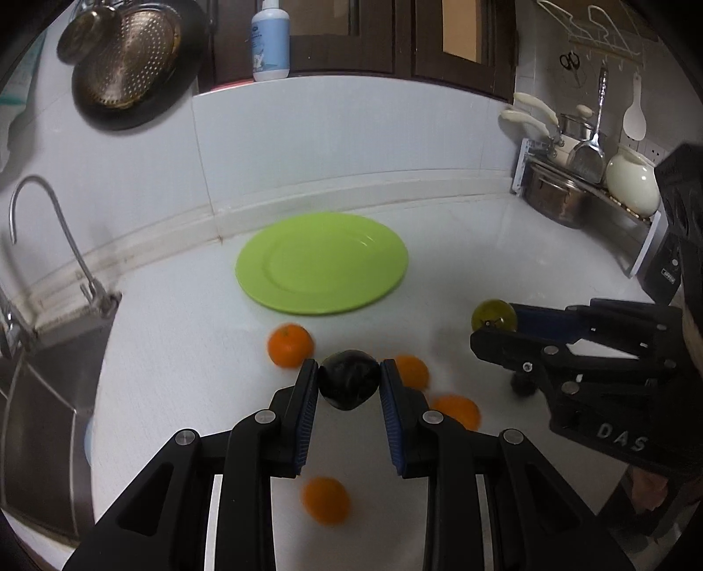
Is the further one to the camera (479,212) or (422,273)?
(479,212)

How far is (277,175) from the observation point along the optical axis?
399 millimetres

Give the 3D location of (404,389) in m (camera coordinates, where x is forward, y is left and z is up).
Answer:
(0.092, -0.020, -0.033)

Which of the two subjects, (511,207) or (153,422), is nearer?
(153,422)

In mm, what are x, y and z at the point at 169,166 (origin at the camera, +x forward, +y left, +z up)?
(310, 273, 201)

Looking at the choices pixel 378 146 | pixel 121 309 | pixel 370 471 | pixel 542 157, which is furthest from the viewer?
pixel 542 157

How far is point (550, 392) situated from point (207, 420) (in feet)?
0.785

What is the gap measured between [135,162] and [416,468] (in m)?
0.478

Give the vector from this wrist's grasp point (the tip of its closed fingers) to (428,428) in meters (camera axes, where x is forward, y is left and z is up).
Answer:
(-0.062, -0.023, -0.003)

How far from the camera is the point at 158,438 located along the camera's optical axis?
17.2 cm

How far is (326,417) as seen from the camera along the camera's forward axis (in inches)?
7.90

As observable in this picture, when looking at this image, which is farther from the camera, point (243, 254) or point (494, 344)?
point (243, 254)

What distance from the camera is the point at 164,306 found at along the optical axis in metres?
0.296

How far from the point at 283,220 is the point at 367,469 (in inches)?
14.12

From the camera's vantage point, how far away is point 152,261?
37.5cm

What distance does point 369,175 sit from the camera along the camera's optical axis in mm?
461

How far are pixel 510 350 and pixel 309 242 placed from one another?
31.8cm

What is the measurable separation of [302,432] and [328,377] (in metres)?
0.033

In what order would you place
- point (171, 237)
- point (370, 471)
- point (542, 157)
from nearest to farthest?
point (370, 471), point (171, 237), point (542, 157)

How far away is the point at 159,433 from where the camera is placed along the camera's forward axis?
175 millimetres

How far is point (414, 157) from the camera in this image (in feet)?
1.531

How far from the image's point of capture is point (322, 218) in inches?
16.20

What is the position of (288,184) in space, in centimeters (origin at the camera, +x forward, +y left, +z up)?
(41.6, 10.1, 19.0)

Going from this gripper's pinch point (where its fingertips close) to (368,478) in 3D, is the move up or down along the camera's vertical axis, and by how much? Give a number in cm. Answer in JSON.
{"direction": "down", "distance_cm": 9.5}

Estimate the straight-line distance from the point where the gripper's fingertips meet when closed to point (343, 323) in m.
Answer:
0.145

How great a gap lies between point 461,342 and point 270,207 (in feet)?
1.156

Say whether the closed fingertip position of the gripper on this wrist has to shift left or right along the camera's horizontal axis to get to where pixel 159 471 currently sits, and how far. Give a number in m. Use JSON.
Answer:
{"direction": "left", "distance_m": 0.049}
